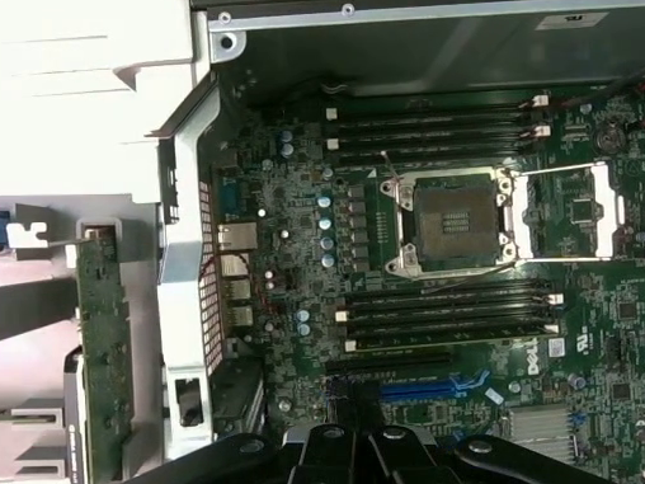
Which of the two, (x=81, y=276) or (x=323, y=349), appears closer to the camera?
(x=81, y=276)

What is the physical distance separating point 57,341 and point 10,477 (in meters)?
0.11

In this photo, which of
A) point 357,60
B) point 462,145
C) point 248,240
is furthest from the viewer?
point 462,145

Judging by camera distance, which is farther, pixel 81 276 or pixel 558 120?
pixel 558 120

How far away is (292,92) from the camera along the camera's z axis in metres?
0.32

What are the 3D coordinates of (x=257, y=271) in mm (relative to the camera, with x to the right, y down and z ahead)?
(-45, 20, 347)

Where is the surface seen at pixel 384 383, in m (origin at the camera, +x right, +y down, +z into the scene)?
(0.044, 0.100, 0.353)

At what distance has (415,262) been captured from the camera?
0.35 metres

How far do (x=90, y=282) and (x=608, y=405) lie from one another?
1.188 feet

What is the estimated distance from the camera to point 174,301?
0.20 meters

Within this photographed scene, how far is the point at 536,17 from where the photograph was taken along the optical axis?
226 mm

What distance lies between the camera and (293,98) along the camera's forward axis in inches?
13.25

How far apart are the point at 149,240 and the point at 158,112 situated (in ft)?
0.59

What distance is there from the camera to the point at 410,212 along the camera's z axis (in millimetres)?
349

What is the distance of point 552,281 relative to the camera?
0.35 metres

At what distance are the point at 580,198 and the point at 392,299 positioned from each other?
0.498 feet

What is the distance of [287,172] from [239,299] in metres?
0.09

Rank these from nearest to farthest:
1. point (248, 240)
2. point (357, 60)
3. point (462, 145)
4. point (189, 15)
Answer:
point (189, 15), point (357, 60), point (248, 240), point (462, 145)

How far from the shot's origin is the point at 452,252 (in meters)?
0.35

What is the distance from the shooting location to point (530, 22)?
0.782ft

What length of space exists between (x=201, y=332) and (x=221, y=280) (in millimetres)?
121

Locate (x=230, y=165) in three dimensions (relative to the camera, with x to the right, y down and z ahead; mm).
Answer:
(-60, -49, 326)
